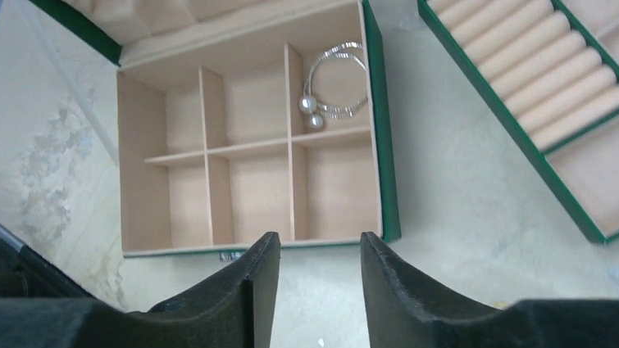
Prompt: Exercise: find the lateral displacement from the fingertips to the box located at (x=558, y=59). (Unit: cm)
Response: Maybe 15.9 centimetres to the right.

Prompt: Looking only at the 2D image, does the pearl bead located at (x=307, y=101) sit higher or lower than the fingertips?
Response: The pearl bead located at (x=307, y=101) is higher in the 2D image.

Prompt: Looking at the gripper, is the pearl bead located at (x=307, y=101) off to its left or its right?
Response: Left.

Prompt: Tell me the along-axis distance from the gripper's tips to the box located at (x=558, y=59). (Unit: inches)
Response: The box located at (x=558, y=59) is 5.5 inches ahead.

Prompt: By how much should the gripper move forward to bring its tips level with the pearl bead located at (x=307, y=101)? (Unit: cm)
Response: Close to 16.6 centimetres.

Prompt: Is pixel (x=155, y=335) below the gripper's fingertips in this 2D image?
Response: Yes.

